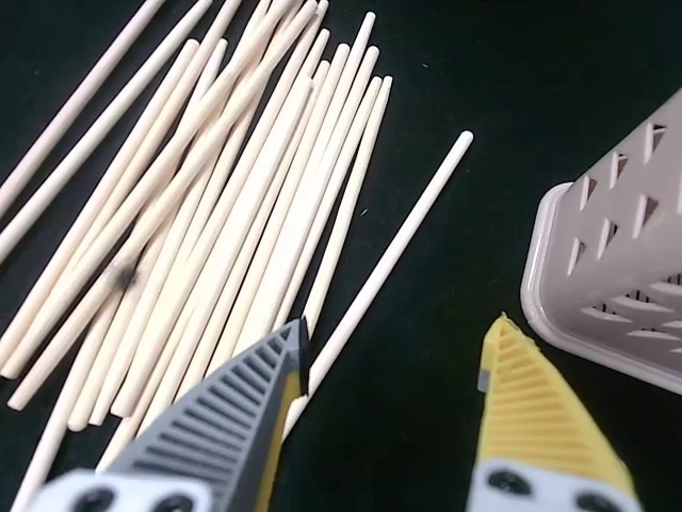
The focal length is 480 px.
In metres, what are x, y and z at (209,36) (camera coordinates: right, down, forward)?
(-0.051, -0.091, 0.207)

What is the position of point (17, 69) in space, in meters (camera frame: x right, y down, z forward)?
(-0.125, -0.072, 0.195)

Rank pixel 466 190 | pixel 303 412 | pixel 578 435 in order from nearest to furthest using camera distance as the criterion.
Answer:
1. pixel 578 435
2. pixel 303 412
3. pixel 466 190

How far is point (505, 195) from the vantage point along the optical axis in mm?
201

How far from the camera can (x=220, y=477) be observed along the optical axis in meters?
0.077

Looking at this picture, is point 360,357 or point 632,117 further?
point 632,117

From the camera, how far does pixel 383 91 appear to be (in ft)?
0.686

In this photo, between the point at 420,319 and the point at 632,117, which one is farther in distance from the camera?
the point at 632,117

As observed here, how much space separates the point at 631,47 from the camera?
237 mm

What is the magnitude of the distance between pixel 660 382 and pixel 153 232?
0.190 meters

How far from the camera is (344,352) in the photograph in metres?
0.172

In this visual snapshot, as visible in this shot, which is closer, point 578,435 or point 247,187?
point 578,435

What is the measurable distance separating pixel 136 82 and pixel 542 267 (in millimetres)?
176

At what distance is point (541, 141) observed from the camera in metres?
0.212

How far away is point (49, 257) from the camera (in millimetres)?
173

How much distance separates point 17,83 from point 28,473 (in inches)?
5.71

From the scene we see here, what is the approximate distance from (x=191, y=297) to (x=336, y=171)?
0.241ft

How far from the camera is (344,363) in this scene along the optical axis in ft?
0.561

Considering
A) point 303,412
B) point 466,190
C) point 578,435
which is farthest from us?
point 466,190

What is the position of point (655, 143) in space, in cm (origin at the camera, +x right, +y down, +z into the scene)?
(9.4, -3.1, 14.0)

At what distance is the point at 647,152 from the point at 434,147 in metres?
0.082

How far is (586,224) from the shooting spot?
0.531 ft
